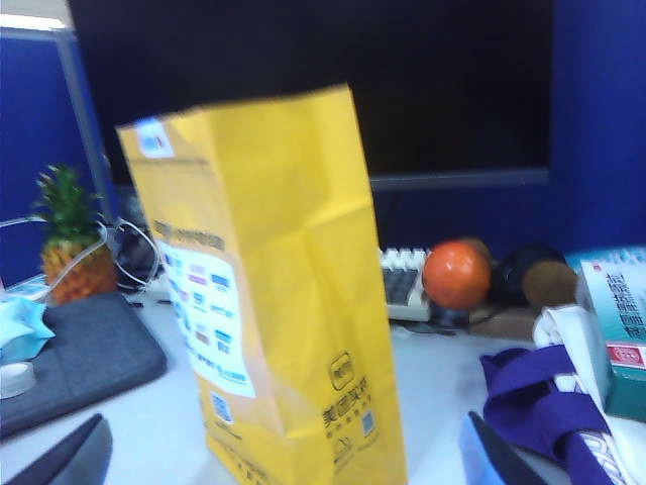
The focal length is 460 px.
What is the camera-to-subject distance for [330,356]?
0.889ft

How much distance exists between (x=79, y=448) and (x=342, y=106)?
0.217 meters

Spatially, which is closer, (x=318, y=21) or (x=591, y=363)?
(x=591, y=363)

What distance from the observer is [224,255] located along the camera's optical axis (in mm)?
248

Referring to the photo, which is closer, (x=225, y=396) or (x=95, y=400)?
(x=225, y=396)

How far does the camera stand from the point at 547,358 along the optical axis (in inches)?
14.31

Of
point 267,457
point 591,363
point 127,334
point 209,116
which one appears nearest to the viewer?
point 209,116

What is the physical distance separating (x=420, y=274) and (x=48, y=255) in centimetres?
55.7

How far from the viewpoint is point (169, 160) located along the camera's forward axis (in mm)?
259

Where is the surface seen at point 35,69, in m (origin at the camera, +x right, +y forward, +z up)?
(-0.530, 0.832, 0.311)

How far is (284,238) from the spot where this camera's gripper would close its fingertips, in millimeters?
156

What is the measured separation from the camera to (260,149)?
0.758ft

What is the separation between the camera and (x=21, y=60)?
80.9 centimetres

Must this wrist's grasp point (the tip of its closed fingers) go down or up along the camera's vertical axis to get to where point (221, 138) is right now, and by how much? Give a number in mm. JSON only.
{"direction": "up", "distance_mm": 85}

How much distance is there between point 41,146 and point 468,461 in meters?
0.967

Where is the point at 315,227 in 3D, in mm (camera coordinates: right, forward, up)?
(-8, 259, 7)

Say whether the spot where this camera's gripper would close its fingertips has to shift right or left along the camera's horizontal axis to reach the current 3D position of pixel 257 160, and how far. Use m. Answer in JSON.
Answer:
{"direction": "left", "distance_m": 0.027}

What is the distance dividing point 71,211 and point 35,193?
210 millimetres

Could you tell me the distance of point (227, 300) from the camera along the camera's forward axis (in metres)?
0.261

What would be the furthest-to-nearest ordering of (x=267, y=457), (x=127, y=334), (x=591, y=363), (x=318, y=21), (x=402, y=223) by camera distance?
1. (x=402, y=223)
2. (x=127, y=334)
3. (x=318, y=21)
4. (x=591, y=363)
5. (x=267, y=457)

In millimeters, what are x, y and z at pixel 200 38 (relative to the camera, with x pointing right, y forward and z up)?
(-163, 585, 256)

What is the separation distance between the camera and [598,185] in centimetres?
58.7

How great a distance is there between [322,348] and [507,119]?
350mm

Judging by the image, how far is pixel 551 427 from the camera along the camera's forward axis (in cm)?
31.7

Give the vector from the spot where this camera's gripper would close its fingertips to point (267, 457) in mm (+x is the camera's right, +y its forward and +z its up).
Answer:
(-29, 188, -96)

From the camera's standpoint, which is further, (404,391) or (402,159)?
(402,159)

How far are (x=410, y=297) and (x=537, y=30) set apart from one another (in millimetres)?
314
